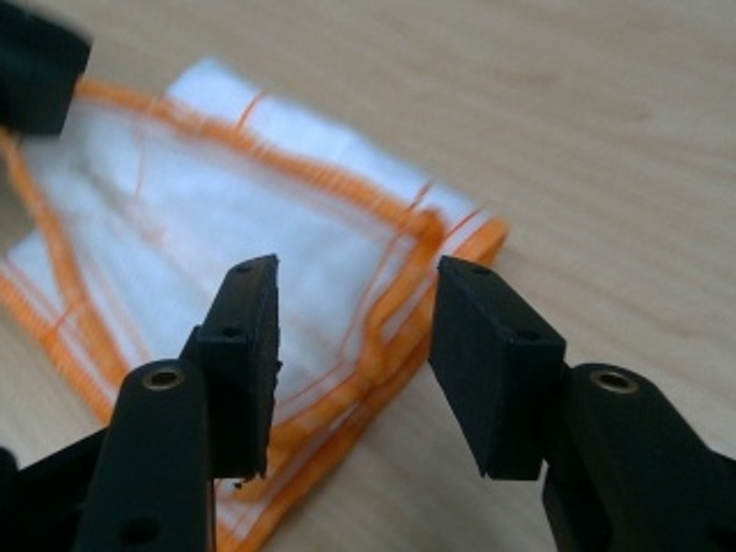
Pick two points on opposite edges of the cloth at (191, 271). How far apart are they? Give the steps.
Real size ≈ 12.9 cm
Edge pixels: (78, 392), (334, 122)
Apparent size = sqrt((334 - 78)^2 + (392 - 122)^2) = 372 px
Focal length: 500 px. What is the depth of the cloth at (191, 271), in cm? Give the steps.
Distance from the camera = focal length * real size / apparent size = 500 * 12.9 / 372 = 17.3 cm
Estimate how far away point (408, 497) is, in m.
0.14
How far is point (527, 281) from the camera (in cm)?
17.7
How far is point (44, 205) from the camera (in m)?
0.19
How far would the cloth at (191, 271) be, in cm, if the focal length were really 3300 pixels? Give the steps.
Distance from the camera = focal length * real size / apparent size = 3300 * 12.9 / 372 = 114.4 cm
